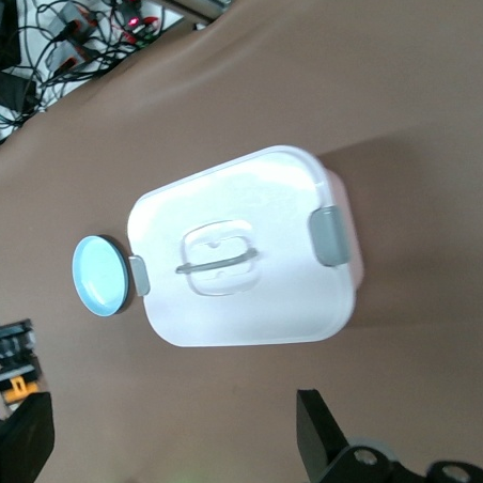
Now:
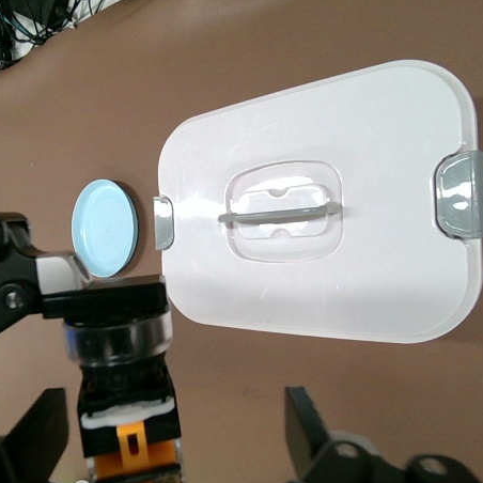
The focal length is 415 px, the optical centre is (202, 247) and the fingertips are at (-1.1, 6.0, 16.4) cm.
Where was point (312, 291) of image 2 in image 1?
[250, 312]
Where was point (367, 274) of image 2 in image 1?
[282, 296]
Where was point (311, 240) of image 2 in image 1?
[243, 277]
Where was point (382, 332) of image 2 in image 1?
[300, 335]
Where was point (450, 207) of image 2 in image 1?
[321, 246]
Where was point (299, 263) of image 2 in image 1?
[238, 294]
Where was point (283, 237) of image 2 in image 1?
[224, 277]
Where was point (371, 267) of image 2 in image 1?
[283, 291]
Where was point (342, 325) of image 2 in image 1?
[274, 334]
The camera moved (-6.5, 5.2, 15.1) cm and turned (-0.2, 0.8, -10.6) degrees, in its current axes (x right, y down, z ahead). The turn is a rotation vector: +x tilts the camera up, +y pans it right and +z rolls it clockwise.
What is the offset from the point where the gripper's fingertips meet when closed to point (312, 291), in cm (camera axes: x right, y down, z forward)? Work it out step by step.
Match in image 1: (250, 312)
Lens distortion: small
Corrected for the turn = (250, 312) rotated by (0.2, -0.8, 10.6) degrees = (232, 318)
Parallax in x = 232 - 312 = -80 px
Pixels from centre = 232 - 202 = 30 px
Depth = (focal length * move right - pixels from centre * move ahead) / parallax = (415 * (-6.5) - 30 * 15.1) / (-80) = (-2697.5 - 453) / (-80) = -3150.5 / (-80) = 39.4 cm
Right of the camera = (x - centre x) * depth / focal length = (312 - 202) * 39.4 / 415 = 10.4 cm
Down from the camera = (y - centre y) * depth / focal length = (291 - 247) * 39.4 / 415 = 4.2 cm
Offset = (right, down, depth) - fingertips = (10.4, 4.2, 39.4) - (-1.1, 6.0, 16.4) = (11.5, -1.8, 23.0) cm
If I closed now, would that point be between the fingertips? no
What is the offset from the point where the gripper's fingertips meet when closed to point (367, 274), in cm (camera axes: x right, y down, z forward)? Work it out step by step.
Match in image 1: (282, 296)
Lens distortion: small
Corrected for the turn = (282, 296) rotated by (0.2, -0.8, 10.6) degrees = (266, 308)
Parallax in x = 266 - 367 = -101 px
Pixels from centre = 266 - 202 = 64 px
Depth = (focal length * move right - pixels from centre * move ahead) / parallax = (415 * (-6.5) - 64 * 15.1) / (-101) = (-2697.5 - 966.4) / (-101) = -3663.9 / (-101) = 36.3 cm
Right of the camera = (x - centre x) * depth / focal length = (367 - 202) * 36.3 / 415 = 14.4 cm
Down from the camera = (y - centre y) * depth / focal length = (274 - 247) * 36.3 / 415 = 2.4 cm
Offset = (right, down, depth) - fingertips = (14.4, 2.4, 36.3) - (-1.1, 6.0, 16.4) = (15.5, -3.6, 19.9) cm
If I closed now, would that point be between the fingertips? no
